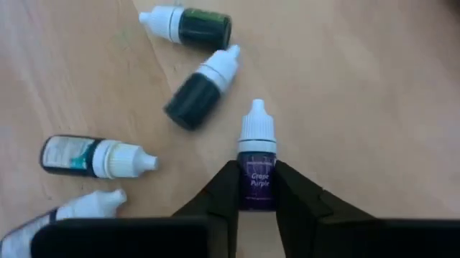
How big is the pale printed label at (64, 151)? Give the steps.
Real size ≈ 1.8 cm
Edges: (44, 150), (87, 154)
Size in pixels = √((87 - 44)² + (154 - 150)²) = 43 px
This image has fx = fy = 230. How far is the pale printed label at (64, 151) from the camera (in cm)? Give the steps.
Depth = focal length · real size / size in pixels = 230 · 1.8 / 43 = 9.6 cm
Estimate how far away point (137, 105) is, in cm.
12.1
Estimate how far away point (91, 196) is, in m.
0.099
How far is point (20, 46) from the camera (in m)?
0.130
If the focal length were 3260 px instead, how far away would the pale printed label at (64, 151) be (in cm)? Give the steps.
Depth = focal length · real size / size in pixels = 3260 · 1.8 / 43 = 136.5 cm
